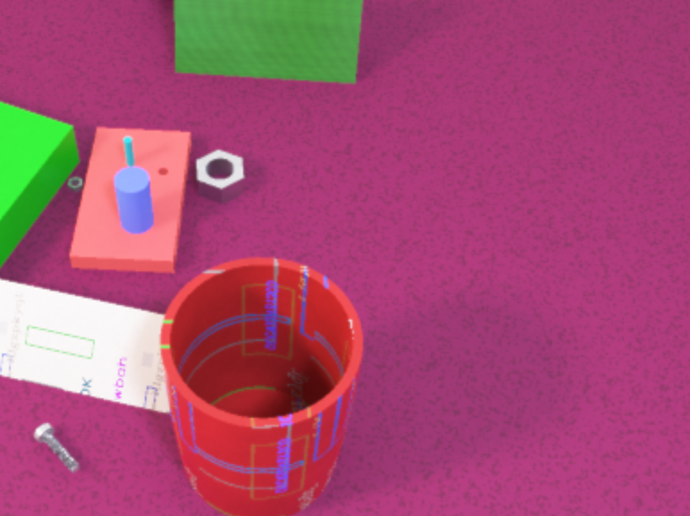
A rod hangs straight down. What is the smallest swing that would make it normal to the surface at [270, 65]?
69 deg.
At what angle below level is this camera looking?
52 deg.
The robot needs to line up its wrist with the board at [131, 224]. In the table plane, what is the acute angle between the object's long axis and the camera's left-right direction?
90 deg.
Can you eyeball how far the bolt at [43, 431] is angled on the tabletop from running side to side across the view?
45 deg.
